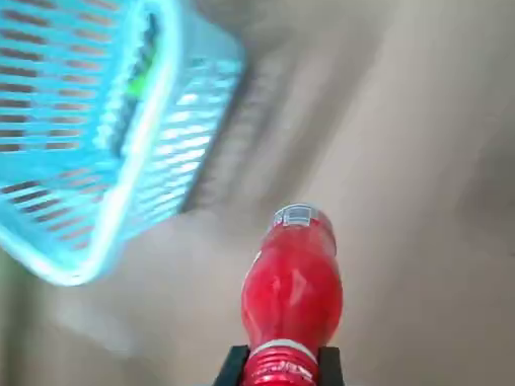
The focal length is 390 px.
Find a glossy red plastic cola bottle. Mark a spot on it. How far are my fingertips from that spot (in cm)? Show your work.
Where the fingertips would meet: pixel (286, 365), depth ≈ 15.6 cm
Glossy red plastic cola bottle: pixel (291, 297), depth ≈ 16.5 cm
Ahead = object depth − fingertip depth = 16.5 − 15.6 = 0.9 cm
Right of the fingertips ≈ 0.2 cm
Down from the fingertips ≈ -2.5 cm
Distance = √(ahead² + right² + down²) = √(0.9² + 0.2² + (-2.5)²) = 2.7 cm
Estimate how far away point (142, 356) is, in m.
0.658
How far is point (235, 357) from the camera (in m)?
0.141
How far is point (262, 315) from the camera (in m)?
0.162
